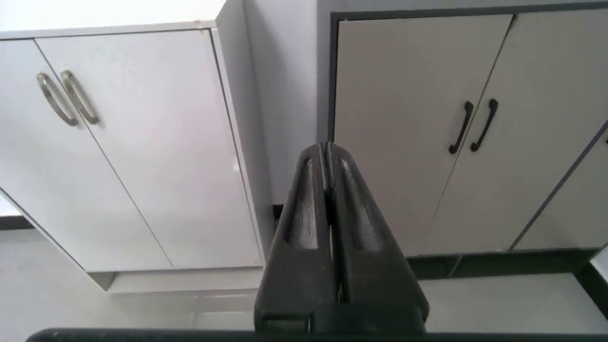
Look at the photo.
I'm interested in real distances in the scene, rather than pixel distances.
point (587,108) to point (281,85) dist: 754 millimeters
point (89,199) / point (576,172) distance: 1292 millimeters
viewer distance to point (281,85): 946 millimeters
point (587,108) vs point (576,172) closest: Point (587,108)
